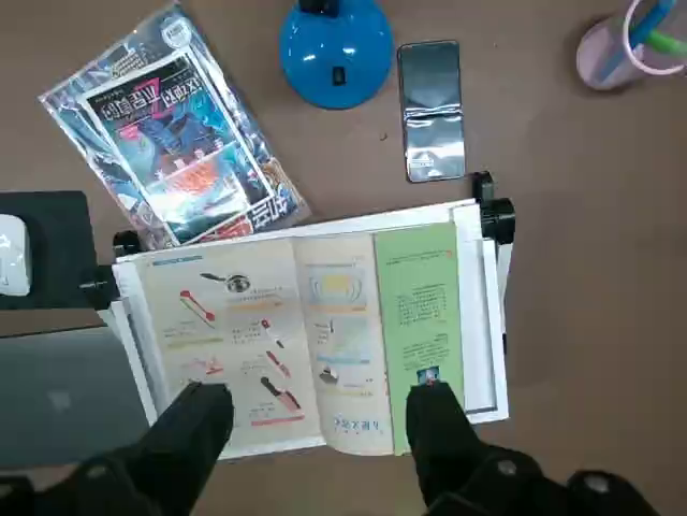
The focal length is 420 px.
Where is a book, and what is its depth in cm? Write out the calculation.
Position in the image: (318, 328)
Opposite edges: (156, 363), (460, 334)
Apparent size = sqrt((460 - 156)^2 + (363 - 334)^2) = 305 px
Physical size ≈ 33.8 cm
Depth = focal length * physical size / apparent size = 420 * 33.8 / 305 = 46.5 cm
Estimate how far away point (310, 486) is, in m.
0.65
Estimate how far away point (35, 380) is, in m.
0.60
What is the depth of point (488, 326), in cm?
46.4
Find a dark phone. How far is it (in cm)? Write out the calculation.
Position in the image: (427, 65)
Opposite edges: (427, 42), (436, 180)
Apparent size = sqrt((436 - 427)^2 + (180 - 42)^2) = 138 px
Physical size ≈ 16.8 cm
Depth = focal length * physical size / apparent size = 420 * 16.8 / 138 = 51.1 cm
